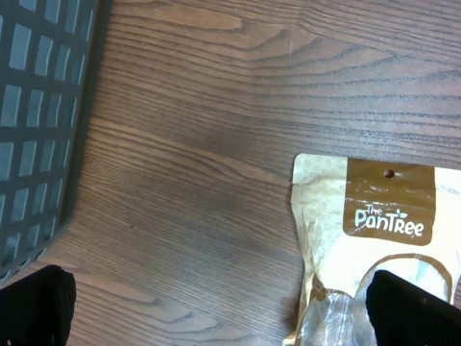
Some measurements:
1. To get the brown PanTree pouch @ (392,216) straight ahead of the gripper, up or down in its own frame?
down
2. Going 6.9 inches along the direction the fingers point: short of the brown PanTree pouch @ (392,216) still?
No.
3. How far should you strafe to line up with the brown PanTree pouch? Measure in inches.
5.5 to the right
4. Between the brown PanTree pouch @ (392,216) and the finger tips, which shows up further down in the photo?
The finger tips.
